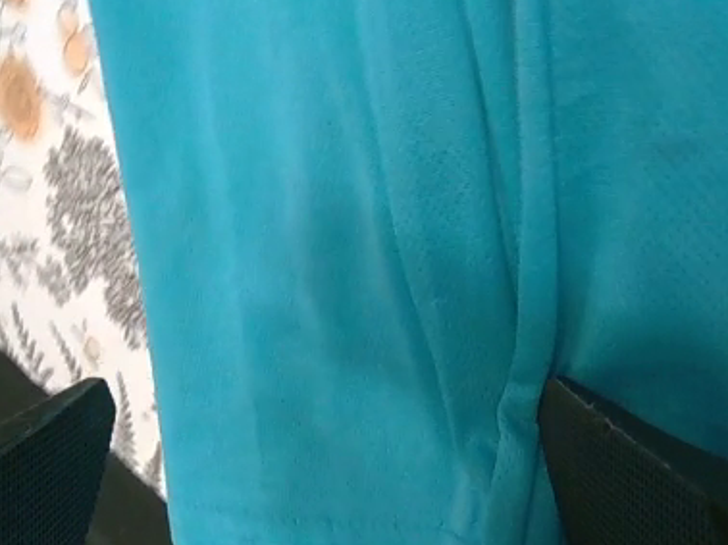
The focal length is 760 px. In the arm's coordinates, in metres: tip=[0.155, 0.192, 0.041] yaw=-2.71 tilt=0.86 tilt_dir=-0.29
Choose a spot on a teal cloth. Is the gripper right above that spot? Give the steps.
Teal cloth: at (499, 108)
Going straight down, the gripper lands at: (404, 351)
Error right in the image: about 0.019 m
Error up in the image: about 0.054 m
Image right, in the arm's axes = (cos(yaw), sin(yaw)) = (cos(-2.71), sin(-2.71)) = (-0.908, -0.418)
Image up, in the arm's axes = (-sin(yaw), cos(yaw)) = (0.418, -0.908)
Move = error right * image right + error up * image up = 0.019 * (-0.908, -0.418) + 0.054 * (0.418, -0.908) = (0.005, -0.057) m
New position = tip + move = (0.155, 0.192) + (0.005, -0.057) = (0.160, 0.135) m
Distance to move = sqrt(0.005^2 + (-0.057)^2) = 0.057 m
Lined up (within 0.02 m)? 0.057 >= 0.02, so no
